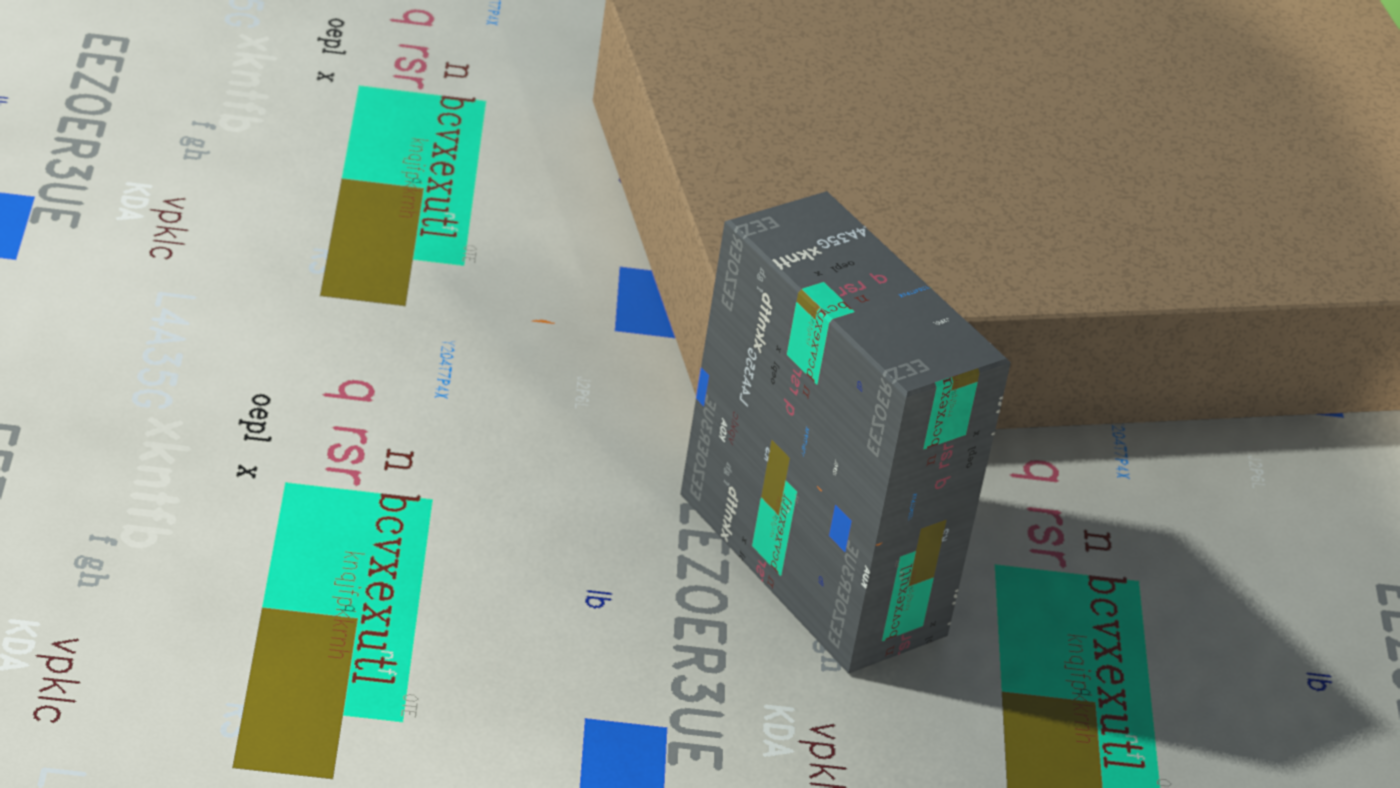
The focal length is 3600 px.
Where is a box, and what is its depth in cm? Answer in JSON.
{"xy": [841, 428], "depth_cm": 78.7}
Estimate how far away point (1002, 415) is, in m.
0.89
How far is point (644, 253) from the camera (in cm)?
92.8
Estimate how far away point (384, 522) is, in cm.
83.3
